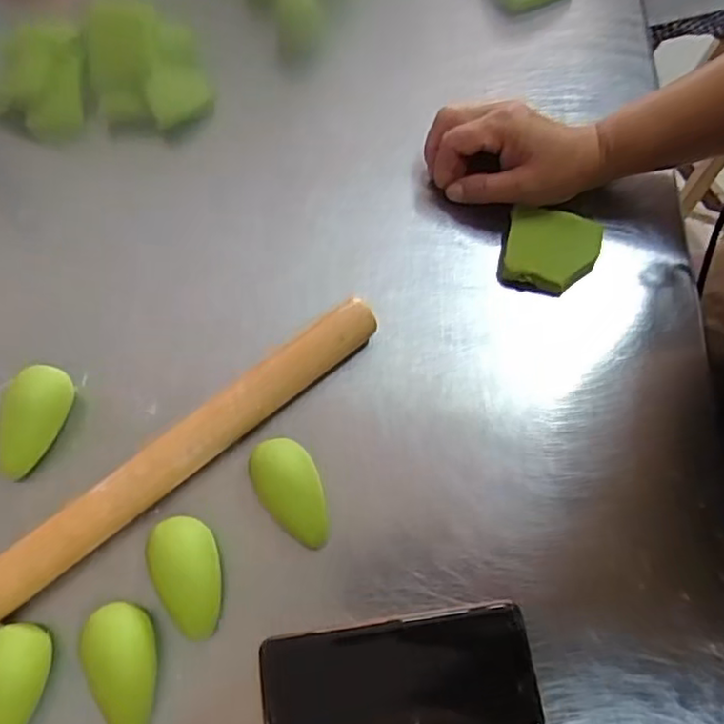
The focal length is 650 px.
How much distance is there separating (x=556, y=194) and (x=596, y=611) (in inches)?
11.48

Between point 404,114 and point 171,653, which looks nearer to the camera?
point 171,653

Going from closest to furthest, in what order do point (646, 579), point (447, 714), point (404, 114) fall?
point (447, 714), point (646, 579), point (404, 114)

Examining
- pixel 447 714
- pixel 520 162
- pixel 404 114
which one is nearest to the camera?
pixel 447 714

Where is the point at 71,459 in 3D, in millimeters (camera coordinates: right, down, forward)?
(-197, 66, 439)

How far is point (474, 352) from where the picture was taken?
1.540ft

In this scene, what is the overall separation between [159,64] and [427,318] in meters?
0.294

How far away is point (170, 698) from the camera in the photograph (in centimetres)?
38.5

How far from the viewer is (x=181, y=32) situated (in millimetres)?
514

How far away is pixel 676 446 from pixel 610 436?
0.048 metres

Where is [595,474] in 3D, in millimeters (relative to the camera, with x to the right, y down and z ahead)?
(158, 76, 436)

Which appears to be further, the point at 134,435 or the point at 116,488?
the point at 134,435

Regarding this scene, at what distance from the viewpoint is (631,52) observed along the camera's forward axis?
0.563 m

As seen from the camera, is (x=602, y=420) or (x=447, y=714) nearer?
(x=447, y=714)

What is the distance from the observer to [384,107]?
0.562 metres

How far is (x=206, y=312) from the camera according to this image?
464 mm

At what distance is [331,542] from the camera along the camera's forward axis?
0.412 meters

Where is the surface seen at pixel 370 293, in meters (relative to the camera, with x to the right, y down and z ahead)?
(0.006, -0.050, 0.479)

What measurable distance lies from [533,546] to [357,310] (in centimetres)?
19.3

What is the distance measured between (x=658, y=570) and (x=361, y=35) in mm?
486

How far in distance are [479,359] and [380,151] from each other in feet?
0.658

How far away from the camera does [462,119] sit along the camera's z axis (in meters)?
0.480

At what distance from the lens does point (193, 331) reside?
18.09 inches
